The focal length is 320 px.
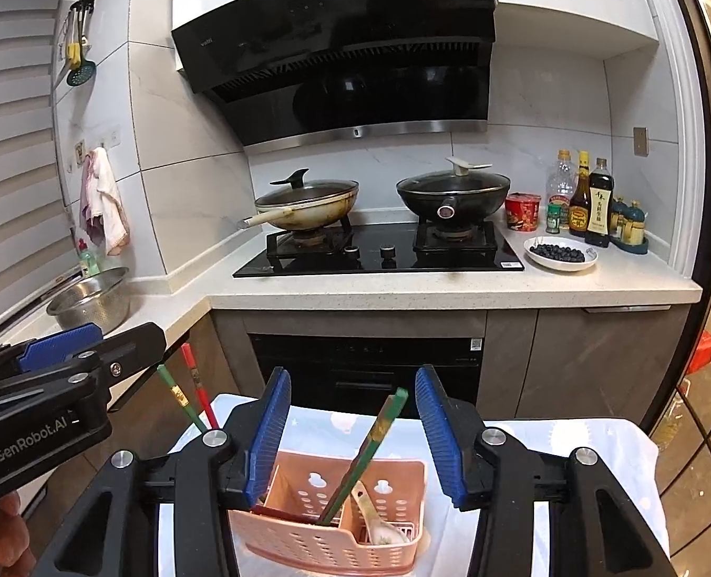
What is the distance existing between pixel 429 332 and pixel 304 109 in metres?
0.82

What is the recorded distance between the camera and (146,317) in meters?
0.70

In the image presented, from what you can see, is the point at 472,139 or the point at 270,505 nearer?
the point at 270,505

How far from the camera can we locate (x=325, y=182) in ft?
3.10

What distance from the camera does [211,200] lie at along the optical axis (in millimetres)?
992

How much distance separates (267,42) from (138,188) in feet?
1.73

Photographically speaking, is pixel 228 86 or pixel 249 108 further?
pixel 249 108

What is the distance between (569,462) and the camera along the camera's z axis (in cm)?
6.5

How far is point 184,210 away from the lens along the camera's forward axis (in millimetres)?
868

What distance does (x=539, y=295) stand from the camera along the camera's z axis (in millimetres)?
601

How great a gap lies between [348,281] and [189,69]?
0.82m

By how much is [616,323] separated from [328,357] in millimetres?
727

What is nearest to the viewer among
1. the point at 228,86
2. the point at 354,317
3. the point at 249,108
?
the point at 354,317

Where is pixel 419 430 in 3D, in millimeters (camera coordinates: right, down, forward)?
(83, 182, 387)

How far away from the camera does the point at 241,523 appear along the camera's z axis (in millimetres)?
206

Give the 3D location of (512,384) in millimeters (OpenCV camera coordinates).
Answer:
(393, 239, 725)

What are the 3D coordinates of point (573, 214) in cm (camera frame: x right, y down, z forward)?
(69.8, -24.1, 86.0)

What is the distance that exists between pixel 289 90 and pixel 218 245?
572 millimetres

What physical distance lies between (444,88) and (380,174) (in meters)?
0.40

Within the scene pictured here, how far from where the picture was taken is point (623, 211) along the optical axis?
2.421 feet

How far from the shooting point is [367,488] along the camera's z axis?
0.24m

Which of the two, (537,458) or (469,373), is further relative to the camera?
(469,373)

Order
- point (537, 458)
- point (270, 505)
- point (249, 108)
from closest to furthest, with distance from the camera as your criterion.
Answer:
point (537, 458) < point (270, 505) < point (249, 108)
